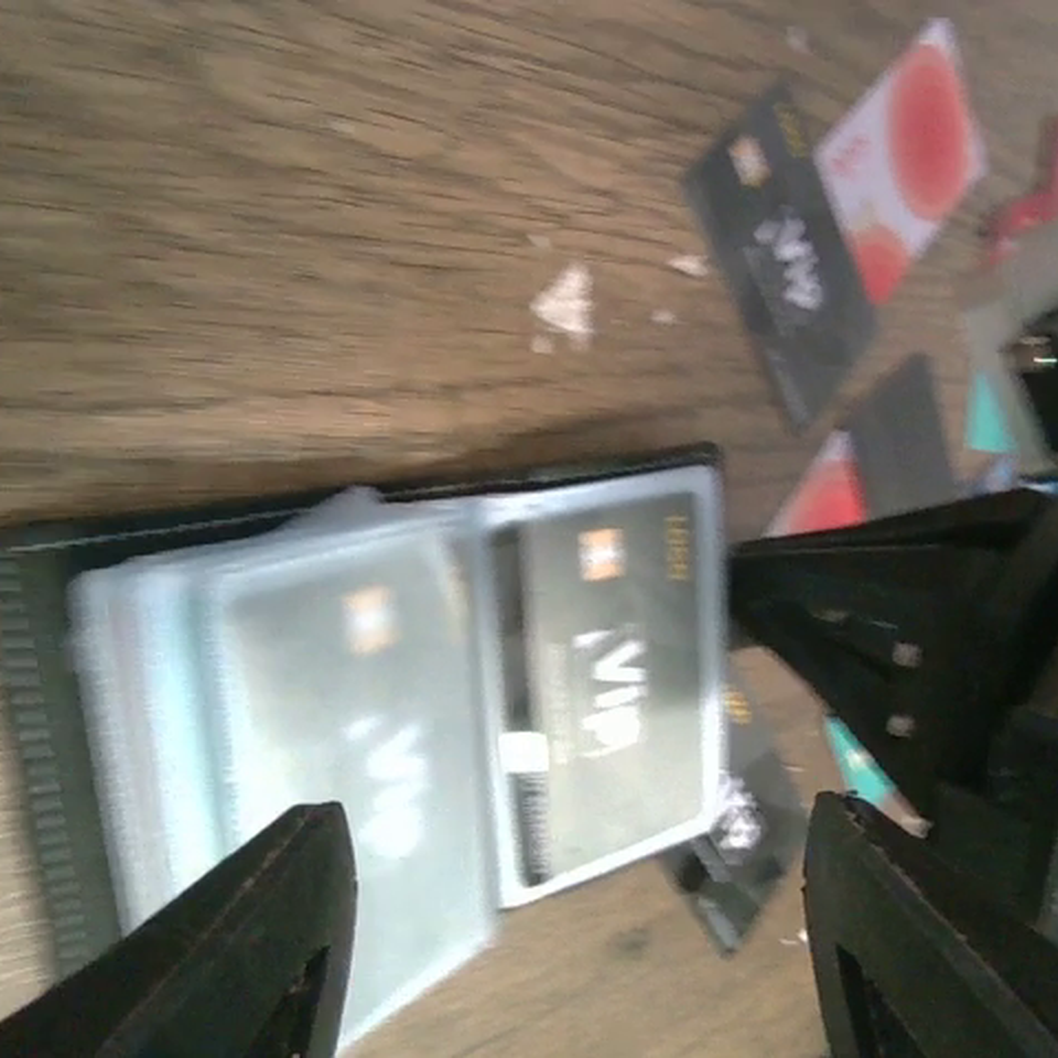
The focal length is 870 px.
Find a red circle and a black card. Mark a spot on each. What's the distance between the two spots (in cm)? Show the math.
Red circle: at (931, 137), depth ≈ 28.4 cm
Black card: at (754, 192), depth ≈ 23.1 cm
Difference in the image plane ≈ 8.0 cm
Depth difference = 28.4 − 23.1 = 5.3 cm
Total distance = √(difference in the image plane² + depth difference²) = √(8.0² + 5.3²) = 9.6 cm
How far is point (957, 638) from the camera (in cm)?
16.7
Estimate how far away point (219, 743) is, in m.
0.131
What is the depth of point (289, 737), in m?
0.136
